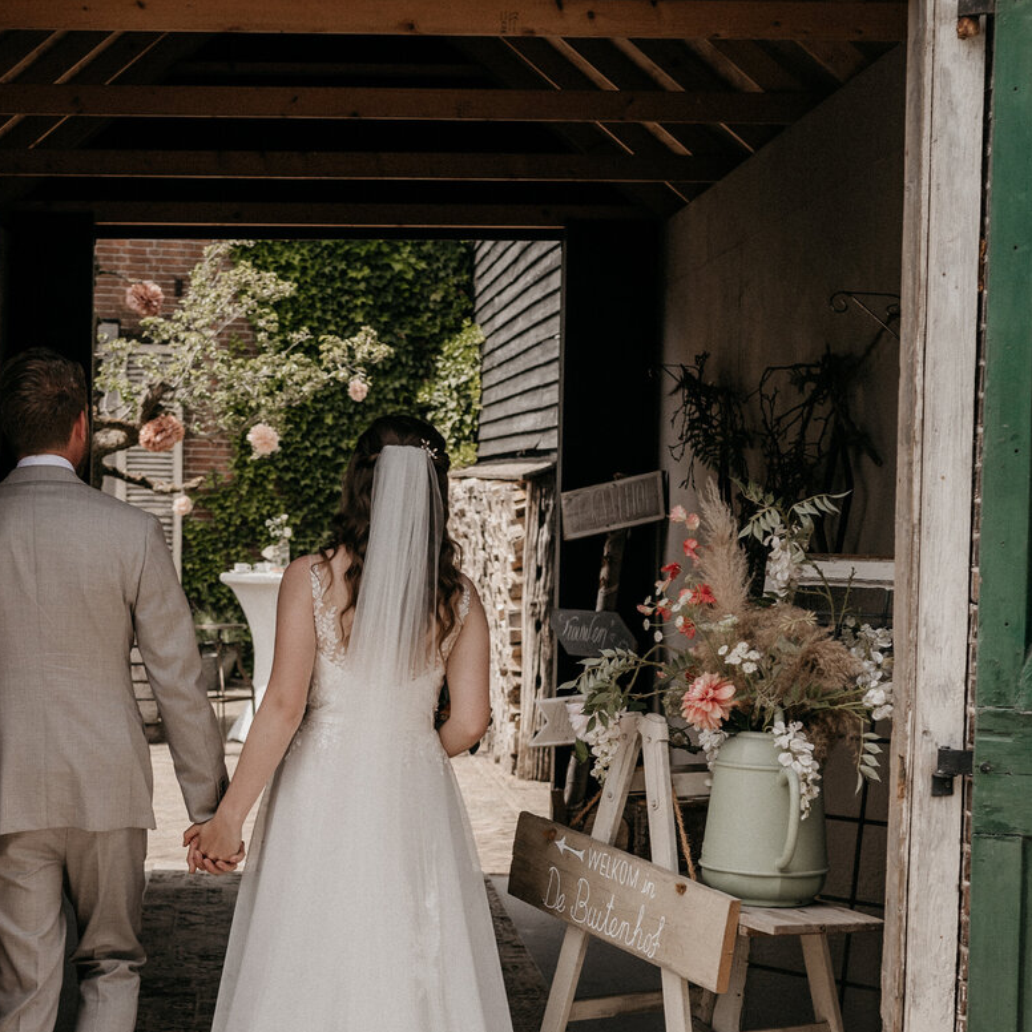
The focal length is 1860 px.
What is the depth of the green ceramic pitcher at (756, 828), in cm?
417.6
